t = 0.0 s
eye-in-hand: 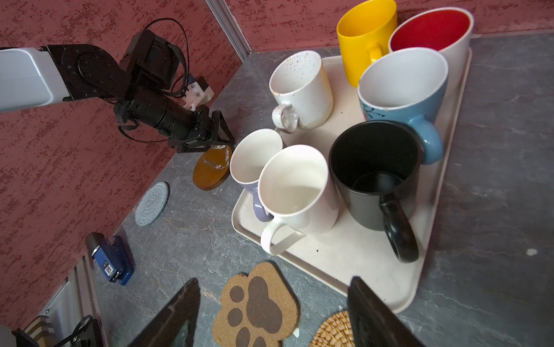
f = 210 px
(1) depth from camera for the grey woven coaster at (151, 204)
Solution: 19.6 in
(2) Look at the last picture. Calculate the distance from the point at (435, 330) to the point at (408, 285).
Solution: 1.5 in
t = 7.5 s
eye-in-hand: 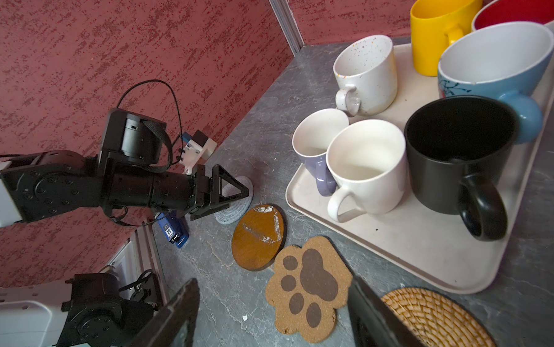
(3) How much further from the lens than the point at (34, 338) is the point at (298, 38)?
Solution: 18.4 in
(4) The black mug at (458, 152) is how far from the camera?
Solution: 10.4 in
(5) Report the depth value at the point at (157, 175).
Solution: 12.2 in
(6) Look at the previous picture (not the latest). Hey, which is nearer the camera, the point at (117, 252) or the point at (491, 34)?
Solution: the point at (491, 34)
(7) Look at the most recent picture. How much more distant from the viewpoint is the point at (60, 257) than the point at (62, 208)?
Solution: 11.5 in
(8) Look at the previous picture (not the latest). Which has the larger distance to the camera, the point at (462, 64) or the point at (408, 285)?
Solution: the point at (462, 64)
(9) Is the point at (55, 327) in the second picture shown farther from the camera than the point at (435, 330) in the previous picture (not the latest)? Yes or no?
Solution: yes
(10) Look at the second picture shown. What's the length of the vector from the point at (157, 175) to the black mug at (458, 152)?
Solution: 16.2 in
